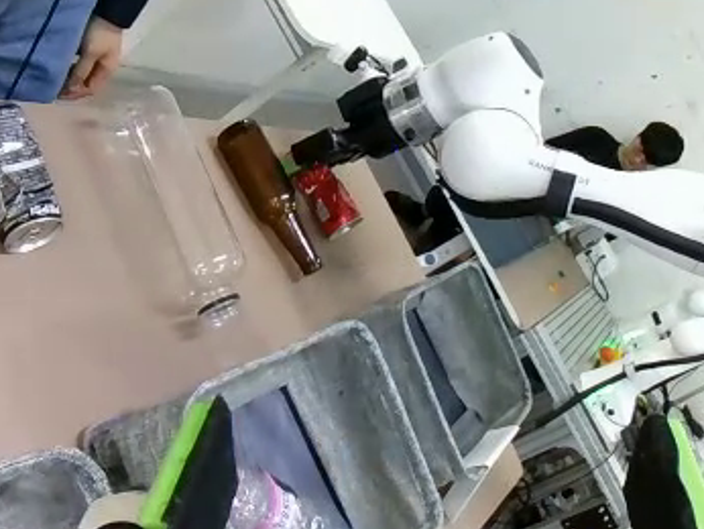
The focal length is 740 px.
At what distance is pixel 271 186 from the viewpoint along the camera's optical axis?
831 mm

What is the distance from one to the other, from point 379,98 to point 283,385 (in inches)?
14.69

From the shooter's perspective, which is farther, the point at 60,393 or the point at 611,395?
the point at 611,395

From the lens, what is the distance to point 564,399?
2001 mm

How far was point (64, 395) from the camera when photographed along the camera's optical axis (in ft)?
1.724

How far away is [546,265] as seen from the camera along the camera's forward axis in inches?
89.95

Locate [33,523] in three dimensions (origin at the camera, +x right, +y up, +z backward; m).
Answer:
(-0.201, -0.163, -0.417)

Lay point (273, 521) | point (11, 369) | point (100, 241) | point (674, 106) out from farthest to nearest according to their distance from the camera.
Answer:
1. point (674, 106)
2. point (100, 241)
3. point (273, 521)
4. point (11, 369)

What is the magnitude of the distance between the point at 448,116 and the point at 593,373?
1541 mm

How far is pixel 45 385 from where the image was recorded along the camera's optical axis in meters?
0.516

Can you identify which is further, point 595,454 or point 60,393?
point 595,454

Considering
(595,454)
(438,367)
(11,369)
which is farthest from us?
(595,454)

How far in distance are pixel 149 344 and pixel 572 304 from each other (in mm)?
1933

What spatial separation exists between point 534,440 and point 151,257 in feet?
5.317

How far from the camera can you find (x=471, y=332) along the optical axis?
102.7 cm

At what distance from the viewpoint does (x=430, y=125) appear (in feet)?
2.765

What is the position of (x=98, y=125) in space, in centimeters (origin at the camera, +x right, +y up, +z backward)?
(-25.4, 13.8, -70.1)

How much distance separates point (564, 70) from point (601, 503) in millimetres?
2012

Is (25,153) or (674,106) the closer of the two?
(25,153)

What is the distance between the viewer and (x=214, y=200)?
794 mm

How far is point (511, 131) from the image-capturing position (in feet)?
2.523

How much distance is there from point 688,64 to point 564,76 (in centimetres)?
57.5

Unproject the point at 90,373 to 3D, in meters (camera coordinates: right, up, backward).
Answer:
(-0.207, -0.086, -0.557)
